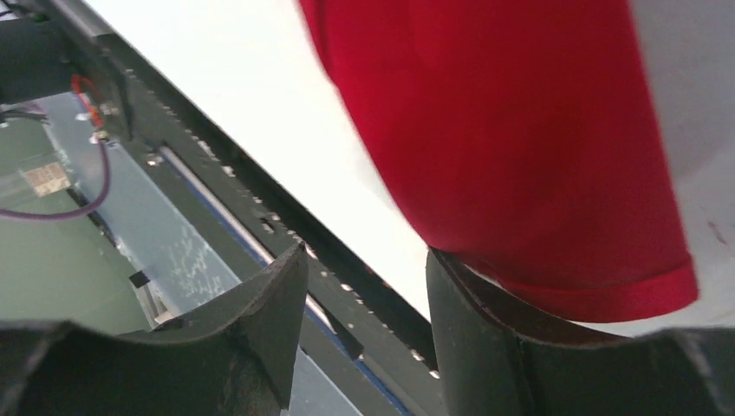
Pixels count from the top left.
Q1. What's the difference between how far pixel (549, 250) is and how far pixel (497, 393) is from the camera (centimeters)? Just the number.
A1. 4.3

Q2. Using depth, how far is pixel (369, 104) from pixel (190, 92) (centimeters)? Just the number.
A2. 15.9

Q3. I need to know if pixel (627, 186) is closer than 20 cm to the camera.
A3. yep

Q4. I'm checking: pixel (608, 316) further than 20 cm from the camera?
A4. nope

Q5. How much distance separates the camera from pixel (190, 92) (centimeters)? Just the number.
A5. 23.7

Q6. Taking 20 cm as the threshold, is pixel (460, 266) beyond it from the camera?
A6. nope

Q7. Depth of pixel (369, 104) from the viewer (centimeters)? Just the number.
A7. 13.2

